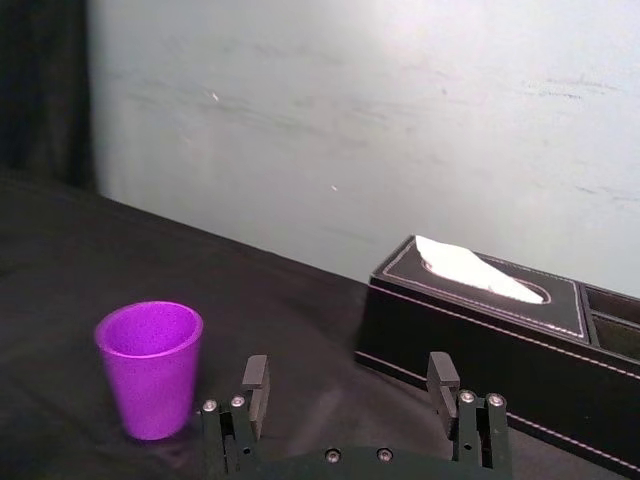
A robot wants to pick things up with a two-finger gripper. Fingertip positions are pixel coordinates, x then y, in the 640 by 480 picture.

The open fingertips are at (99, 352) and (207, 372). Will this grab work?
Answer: Yes

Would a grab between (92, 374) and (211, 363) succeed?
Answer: Yes

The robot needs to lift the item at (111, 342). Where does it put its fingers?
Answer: [[84, 372], [217, 350]]

